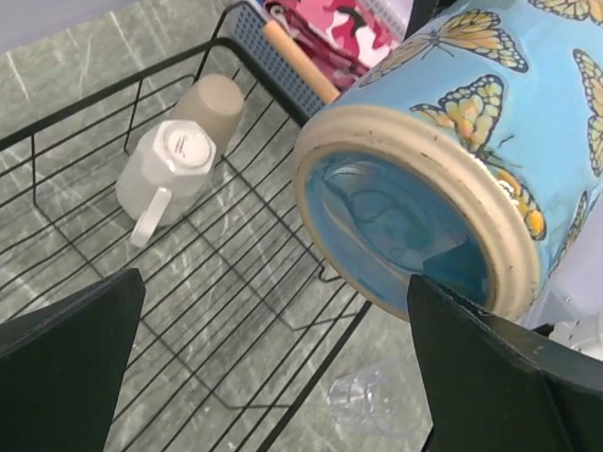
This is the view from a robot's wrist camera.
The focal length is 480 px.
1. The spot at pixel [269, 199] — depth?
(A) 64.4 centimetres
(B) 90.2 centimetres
A
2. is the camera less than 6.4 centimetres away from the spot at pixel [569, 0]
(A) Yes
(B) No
B
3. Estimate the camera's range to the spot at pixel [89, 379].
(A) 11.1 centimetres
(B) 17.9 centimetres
A
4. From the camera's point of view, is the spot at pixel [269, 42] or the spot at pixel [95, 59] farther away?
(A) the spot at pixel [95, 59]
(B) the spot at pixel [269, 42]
A
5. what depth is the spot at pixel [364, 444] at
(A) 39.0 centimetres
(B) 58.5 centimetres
B
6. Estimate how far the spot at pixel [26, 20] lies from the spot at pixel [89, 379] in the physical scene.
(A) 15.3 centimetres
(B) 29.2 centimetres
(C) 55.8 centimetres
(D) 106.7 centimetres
C
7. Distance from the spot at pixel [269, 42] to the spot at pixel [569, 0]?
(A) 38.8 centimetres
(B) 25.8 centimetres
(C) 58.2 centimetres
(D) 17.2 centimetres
A
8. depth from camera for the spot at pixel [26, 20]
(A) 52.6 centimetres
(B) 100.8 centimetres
A
